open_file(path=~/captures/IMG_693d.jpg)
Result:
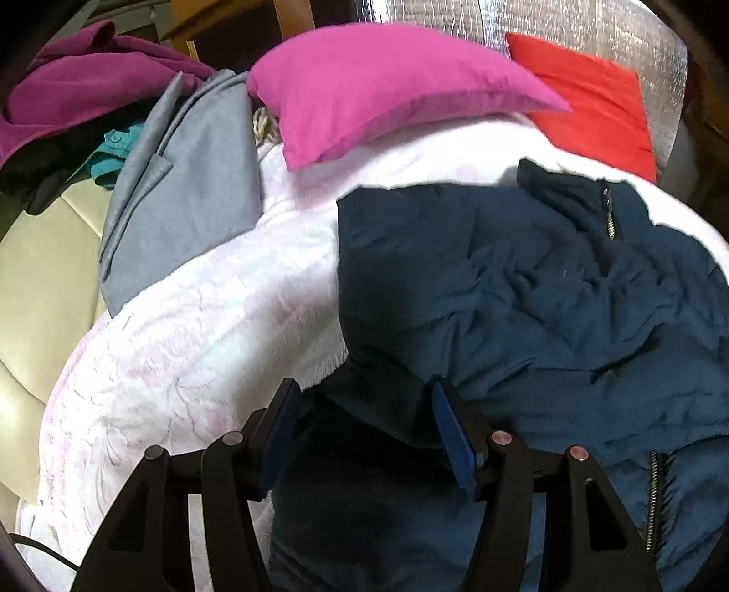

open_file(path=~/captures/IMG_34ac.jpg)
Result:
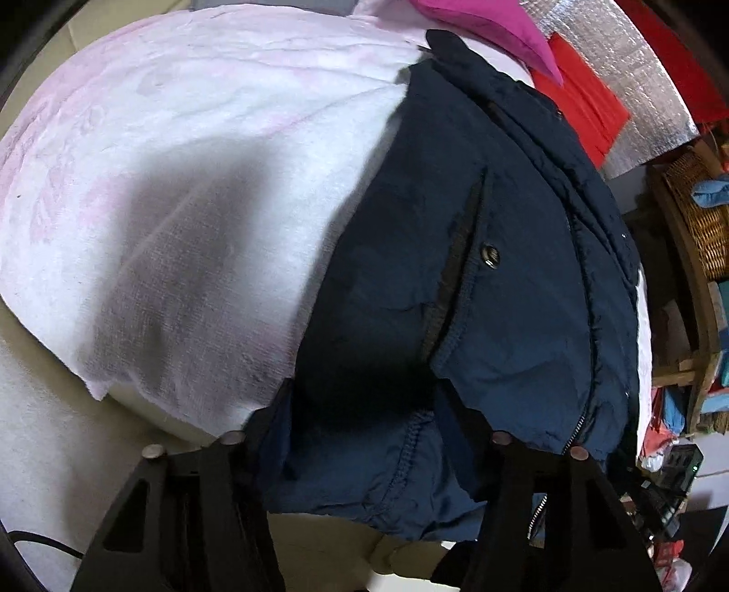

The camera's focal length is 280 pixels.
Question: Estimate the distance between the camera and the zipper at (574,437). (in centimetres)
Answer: approx. 16 cm

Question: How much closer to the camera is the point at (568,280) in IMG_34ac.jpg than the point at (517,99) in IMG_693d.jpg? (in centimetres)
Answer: 4 cm

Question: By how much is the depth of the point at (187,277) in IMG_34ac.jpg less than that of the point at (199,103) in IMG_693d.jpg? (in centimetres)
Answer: 19 cm

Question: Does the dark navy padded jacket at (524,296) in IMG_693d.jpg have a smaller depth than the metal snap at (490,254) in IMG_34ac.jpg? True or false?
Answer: true

